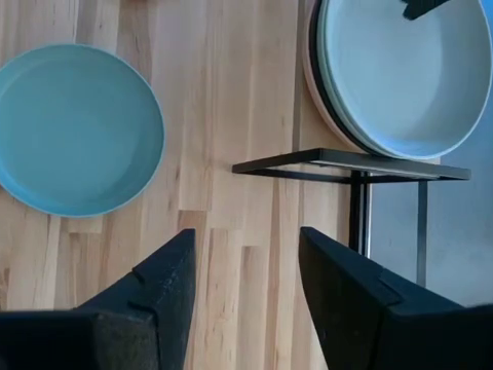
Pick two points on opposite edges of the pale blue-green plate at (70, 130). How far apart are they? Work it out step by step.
Physical size: about 18.7 cm
Opposite edges: (70, 44), (70, 216)
Apparent size = 216 - 44 = 172 px
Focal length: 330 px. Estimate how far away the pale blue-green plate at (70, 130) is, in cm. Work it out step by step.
Distance = focal length * physical size / apparent size = 330 * 18.7 / 172 = 35.9 cm
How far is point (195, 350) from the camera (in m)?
0.416
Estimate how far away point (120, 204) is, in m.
0.370
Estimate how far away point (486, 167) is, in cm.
197.1
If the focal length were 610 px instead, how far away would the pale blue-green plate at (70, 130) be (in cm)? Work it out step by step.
Distance = focal length * physical size / apparent size = 610 * 18.7 / 172 = 66.3 cm
